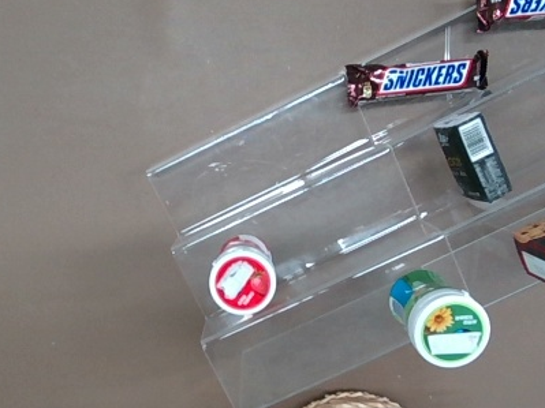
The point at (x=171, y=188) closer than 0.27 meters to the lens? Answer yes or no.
no

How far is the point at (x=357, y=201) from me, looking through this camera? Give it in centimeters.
around 58.5 centimeters

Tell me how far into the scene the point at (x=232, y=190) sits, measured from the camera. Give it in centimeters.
around 57.6 centimeters

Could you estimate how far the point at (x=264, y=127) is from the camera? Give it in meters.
around 0.567 meters

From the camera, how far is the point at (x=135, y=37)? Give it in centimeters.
around 55.9 centimeters

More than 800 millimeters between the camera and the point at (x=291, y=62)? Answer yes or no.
no

